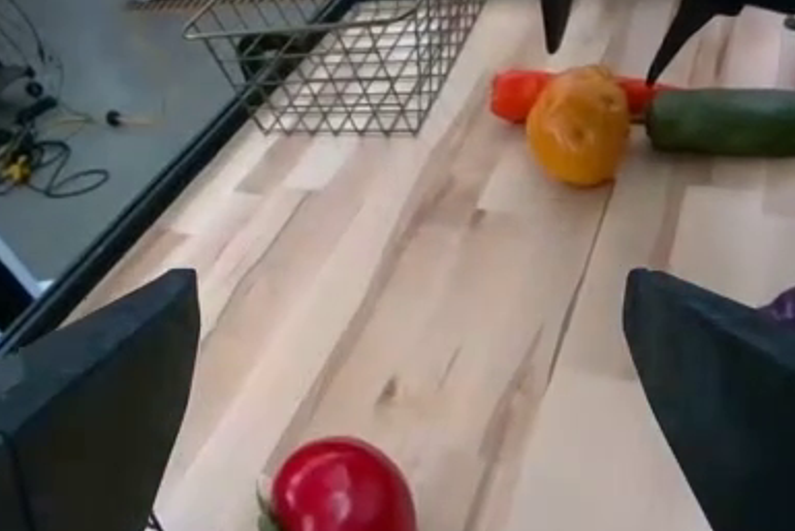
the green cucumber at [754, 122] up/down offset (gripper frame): Down 56 mm.
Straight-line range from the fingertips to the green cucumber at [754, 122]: 406 mm.
